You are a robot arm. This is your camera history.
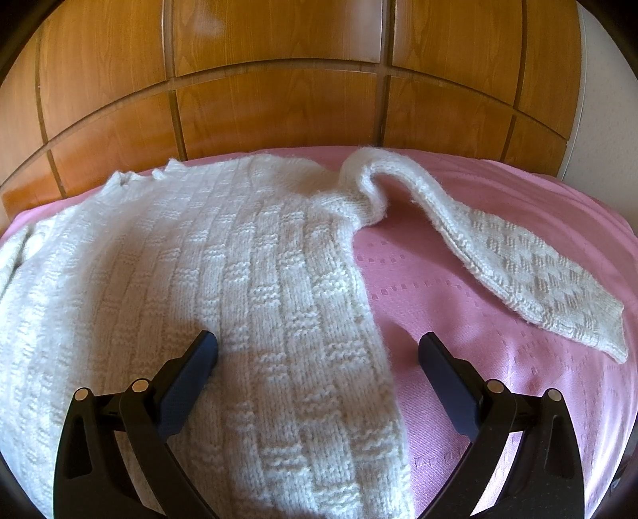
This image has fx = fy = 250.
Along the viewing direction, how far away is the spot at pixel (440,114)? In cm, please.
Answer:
35.6
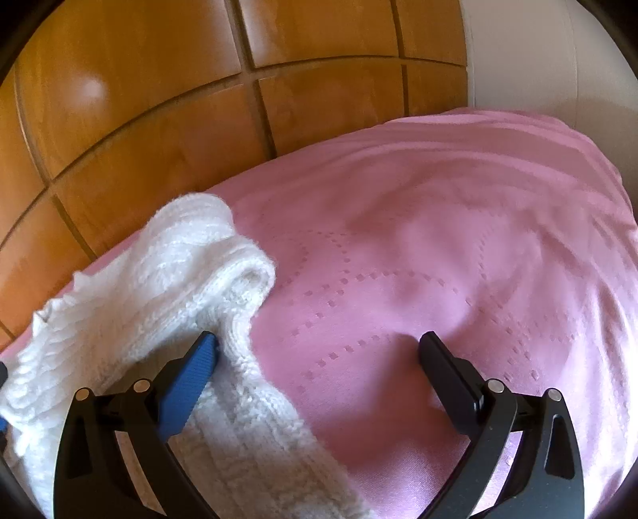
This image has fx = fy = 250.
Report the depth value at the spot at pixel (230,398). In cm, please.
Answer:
9.6
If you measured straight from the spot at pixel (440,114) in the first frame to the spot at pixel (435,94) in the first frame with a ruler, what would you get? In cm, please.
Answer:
4.1
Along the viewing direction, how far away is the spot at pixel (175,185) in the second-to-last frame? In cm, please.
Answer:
22.0
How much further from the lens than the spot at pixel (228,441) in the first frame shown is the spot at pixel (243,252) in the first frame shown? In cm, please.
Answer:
6.9
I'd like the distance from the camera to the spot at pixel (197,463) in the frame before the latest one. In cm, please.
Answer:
6.9
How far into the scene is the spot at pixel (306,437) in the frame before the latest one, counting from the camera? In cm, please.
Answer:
8.0
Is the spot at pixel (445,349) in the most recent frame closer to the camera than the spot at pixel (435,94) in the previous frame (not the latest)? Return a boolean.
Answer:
True
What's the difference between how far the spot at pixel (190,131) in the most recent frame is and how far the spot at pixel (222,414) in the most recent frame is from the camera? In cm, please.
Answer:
20.4
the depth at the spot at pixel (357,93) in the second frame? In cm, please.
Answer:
41.4
